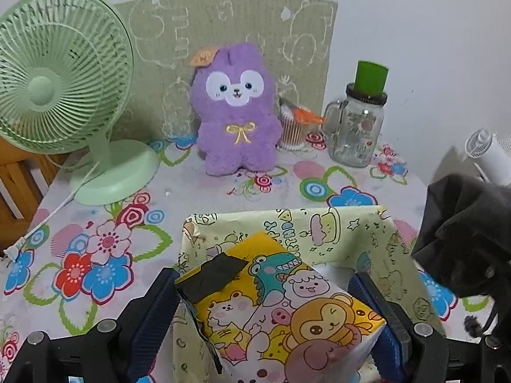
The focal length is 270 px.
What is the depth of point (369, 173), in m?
0.46
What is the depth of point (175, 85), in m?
0.45
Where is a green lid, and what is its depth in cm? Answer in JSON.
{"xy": [370, 78], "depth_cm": 36.9}
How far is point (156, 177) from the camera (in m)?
0.42
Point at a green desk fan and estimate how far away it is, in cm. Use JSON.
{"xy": [57, 60], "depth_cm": 18.7}
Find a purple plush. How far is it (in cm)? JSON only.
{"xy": [232, 97], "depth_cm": 38.6}
